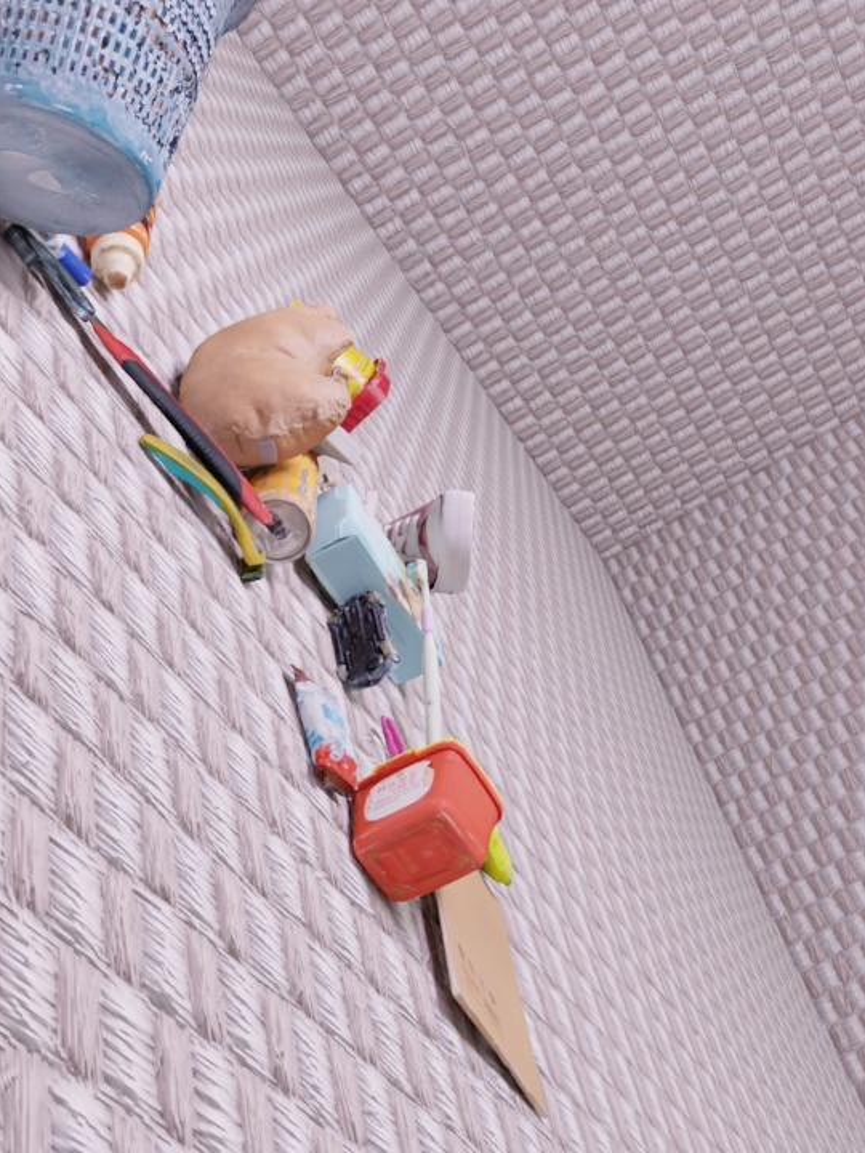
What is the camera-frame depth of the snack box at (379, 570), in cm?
125.9
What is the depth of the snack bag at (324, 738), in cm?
100.5
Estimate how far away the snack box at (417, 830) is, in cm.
98.1
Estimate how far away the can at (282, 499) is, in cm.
116.2
